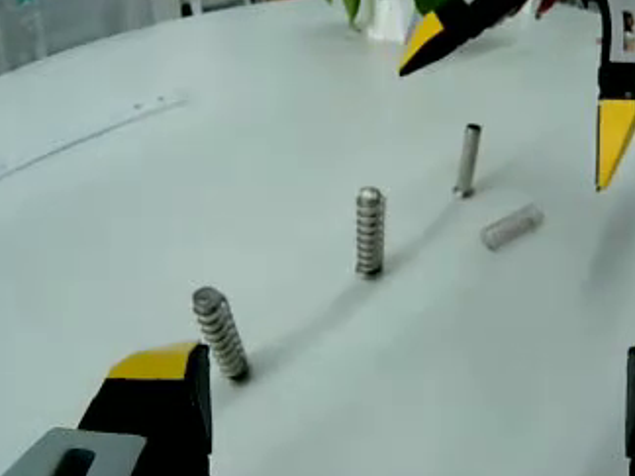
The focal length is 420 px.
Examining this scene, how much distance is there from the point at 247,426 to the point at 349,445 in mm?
47

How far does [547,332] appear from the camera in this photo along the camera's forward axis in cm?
20.1

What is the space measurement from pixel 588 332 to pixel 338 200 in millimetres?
197

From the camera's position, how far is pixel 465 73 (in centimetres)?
54.0

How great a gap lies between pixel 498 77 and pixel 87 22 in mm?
971

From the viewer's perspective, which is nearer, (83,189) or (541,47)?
(83,189)

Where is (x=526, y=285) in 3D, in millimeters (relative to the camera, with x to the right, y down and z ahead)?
(125, 32, 230)

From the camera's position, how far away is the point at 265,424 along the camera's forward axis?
0.180 m

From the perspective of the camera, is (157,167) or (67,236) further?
(157,167)

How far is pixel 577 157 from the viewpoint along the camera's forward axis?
0.343 m

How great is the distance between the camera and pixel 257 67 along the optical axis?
1.884ft

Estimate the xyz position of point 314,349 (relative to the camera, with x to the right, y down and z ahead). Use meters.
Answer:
(-0.003, 0.058, 0.211)

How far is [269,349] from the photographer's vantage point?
0.213 meters

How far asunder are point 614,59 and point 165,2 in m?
3.067

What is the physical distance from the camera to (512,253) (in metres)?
0.253

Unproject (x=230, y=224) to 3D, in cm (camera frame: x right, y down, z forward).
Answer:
(-6.3, -0.9, 29.5)

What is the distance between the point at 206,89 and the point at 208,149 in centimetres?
18.0

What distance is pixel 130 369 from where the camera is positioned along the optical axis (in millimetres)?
97

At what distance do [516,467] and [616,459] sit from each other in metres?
0.050

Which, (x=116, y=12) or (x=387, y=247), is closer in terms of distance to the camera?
(x=387, y=247)

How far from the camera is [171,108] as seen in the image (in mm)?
469

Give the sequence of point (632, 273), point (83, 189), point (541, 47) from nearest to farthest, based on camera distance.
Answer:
point (632, 273)
point (83, 189)
point (541, 47)

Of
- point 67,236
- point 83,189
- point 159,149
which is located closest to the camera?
point 67,236
